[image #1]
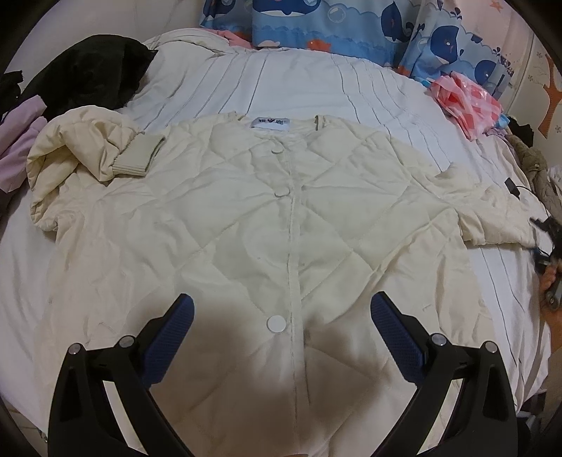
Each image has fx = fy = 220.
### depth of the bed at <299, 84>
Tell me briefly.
Roughly 18.0 in.

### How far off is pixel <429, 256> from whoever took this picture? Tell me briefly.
Maybe 7.8 in.

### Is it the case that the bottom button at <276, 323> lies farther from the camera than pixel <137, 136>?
Nope

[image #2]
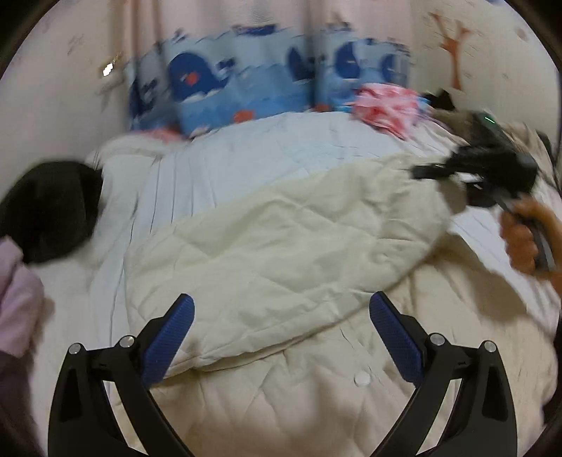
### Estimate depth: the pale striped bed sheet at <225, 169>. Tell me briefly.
Around 22.0 in.

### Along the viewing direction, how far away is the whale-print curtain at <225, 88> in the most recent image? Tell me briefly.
It's 29.5 in away.

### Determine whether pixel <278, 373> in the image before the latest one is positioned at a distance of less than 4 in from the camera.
Nope

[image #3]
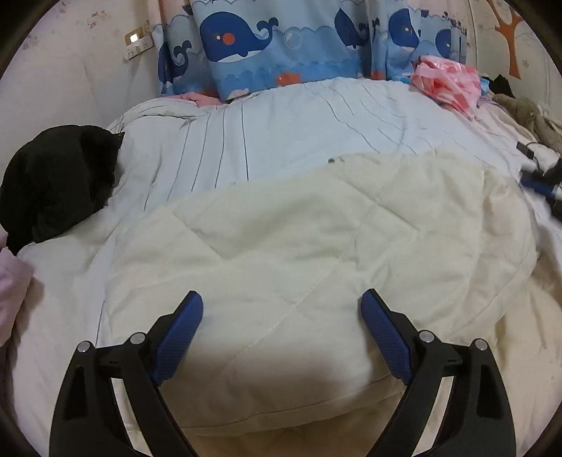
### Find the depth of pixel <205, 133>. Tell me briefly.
It's about 19.8 in away.

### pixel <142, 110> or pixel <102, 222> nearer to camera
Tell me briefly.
Pixel <102, 222> sits closer.

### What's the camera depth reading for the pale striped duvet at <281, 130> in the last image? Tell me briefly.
It's roughly 17.8 in from the lens.

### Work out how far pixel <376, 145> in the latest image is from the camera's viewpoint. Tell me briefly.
Somewhere near 13.9 in.

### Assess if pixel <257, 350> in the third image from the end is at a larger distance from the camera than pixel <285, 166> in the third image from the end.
Nope

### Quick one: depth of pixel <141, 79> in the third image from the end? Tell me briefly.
It's 15.5 in away.

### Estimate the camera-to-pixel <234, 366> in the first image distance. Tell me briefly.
5.3 in.

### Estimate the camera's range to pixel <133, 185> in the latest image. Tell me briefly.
About 15.7 in.

